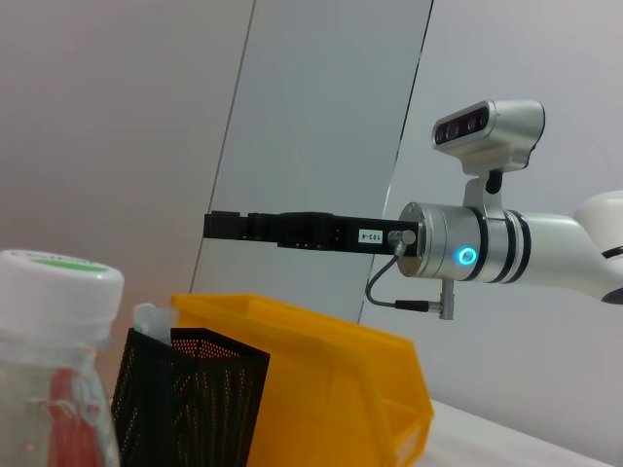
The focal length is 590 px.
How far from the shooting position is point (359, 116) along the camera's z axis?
0.860 m

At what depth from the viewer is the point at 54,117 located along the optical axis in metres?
0.479

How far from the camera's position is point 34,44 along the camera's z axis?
17.86 inches

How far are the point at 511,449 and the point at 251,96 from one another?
1.690ft

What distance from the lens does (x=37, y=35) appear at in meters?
0.454

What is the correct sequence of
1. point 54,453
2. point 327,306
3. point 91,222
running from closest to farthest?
point 54,453, point 91,222, point 327,306

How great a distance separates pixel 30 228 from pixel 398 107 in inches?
24.89

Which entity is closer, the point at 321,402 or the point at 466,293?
the point at 321,402

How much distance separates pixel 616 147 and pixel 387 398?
517 millimetres

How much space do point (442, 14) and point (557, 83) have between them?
0.731 feet

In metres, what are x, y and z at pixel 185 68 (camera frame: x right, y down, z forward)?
(-0.116, -0.163, 0.577)

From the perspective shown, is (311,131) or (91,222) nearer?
(91,222)

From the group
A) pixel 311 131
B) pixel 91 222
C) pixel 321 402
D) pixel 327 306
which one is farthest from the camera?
pixel 327 306

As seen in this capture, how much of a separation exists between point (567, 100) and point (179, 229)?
0.596 meters

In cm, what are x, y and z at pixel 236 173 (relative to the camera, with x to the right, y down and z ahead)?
(-7.8, -7.0, 66.6)

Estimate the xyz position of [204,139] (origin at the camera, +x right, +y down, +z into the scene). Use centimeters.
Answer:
(-10.4, -10.0, 61.6)

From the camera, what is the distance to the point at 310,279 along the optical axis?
0.837m

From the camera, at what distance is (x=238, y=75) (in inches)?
25.16

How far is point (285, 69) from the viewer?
2.304ft

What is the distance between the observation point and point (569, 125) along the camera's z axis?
0.858 meters

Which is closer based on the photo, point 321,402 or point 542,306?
point 321,402

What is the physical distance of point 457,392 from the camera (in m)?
0.894

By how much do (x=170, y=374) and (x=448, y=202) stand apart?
2.133ft
